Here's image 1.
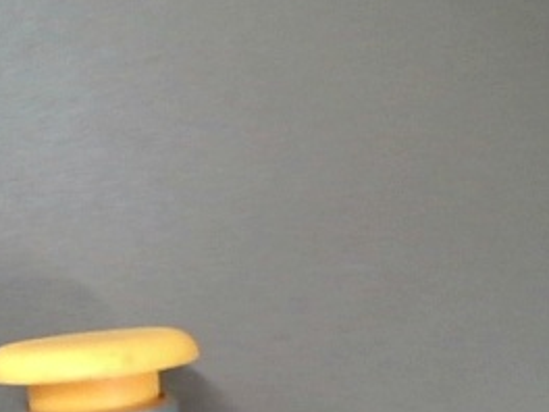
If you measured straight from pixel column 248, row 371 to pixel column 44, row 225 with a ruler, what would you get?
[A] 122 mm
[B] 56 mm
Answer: [B]
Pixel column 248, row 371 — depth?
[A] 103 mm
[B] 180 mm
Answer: [B]
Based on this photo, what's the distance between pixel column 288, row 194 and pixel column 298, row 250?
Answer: 13 mm
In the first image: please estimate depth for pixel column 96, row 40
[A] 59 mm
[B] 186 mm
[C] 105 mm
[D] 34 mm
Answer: [B]
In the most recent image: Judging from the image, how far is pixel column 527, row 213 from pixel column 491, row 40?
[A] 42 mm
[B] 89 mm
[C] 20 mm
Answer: [A]
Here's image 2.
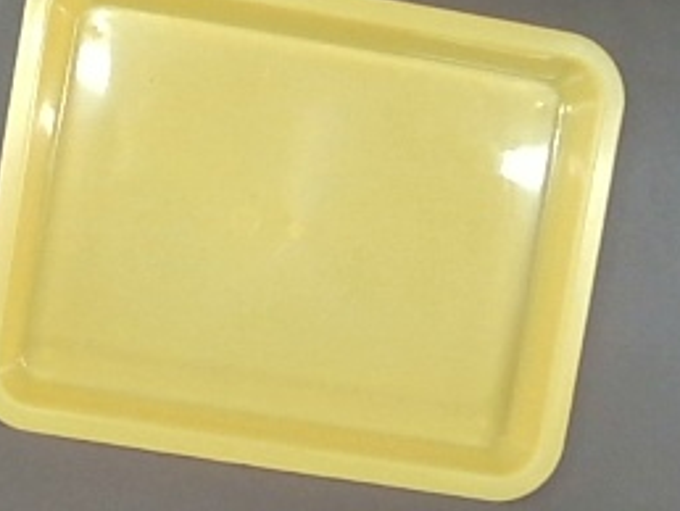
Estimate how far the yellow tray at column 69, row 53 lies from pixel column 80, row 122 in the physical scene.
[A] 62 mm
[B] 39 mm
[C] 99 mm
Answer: [B]
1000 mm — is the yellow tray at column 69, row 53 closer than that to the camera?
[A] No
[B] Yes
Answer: [B]
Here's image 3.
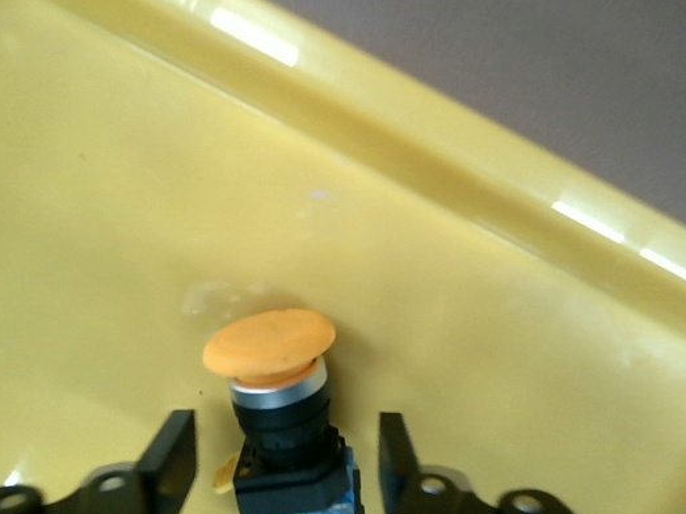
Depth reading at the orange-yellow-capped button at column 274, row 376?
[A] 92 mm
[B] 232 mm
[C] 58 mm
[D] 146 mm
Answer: [D]
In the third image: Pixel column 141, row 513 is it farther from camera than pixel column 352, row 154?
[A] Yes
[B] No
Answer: [B]
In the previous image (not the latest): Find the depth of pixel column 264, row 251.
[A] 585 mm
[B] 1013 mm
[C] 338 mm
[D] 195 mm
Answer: [A]
